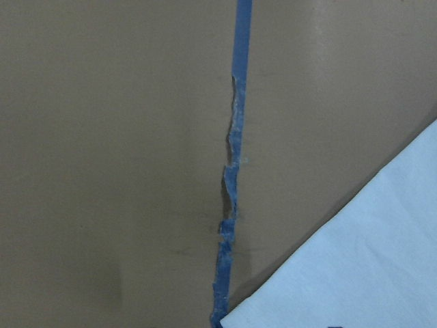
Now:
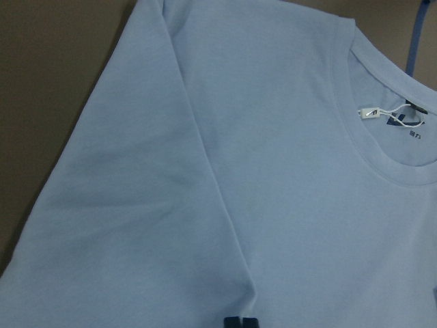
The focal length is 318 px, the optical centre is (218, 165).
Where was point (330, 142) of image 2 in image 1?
out of view
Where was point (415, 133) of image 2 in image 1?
out of view
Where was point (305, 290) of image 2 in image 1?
out of view
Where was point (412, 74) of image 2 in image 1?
out of view
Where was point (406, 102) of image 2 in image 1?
out of view
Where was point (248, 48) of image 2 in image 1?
out of view
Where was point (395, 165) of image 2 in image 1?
out of view
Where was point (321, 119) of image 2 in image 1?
out of view
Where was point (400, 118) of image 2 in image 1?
out of view
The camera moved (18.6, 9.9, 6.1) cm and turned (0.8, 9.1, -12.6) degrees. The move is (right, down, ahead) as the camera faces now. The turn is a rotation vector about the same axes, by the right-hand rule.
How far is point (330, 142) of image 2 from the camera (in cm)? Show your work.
Same point in image 1: out of view, so can't triangulate
Estimated depth ≈ 24.6 cm
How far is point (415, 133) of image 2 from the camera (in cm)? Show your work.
Same point in image 1: out of view, so can't triangulate
Estimated depth ≈ 28.5 cm
